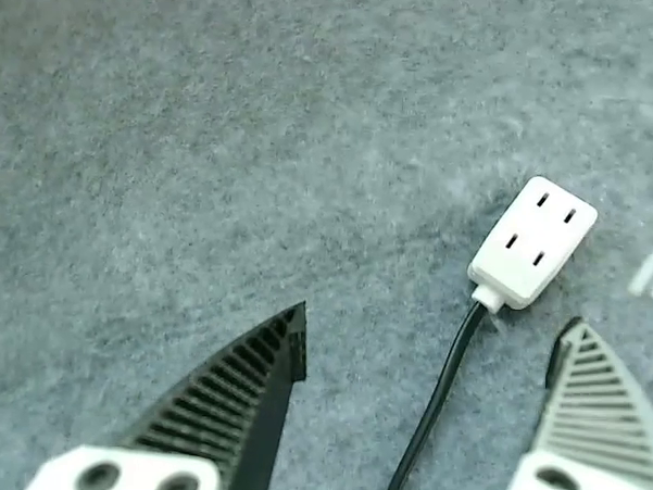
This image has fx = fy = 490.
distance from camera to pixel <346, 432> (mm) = 199
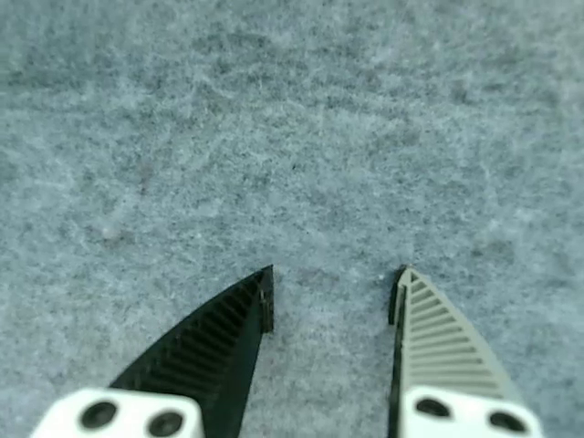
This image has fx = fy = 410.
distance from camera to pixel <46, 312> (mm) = 131
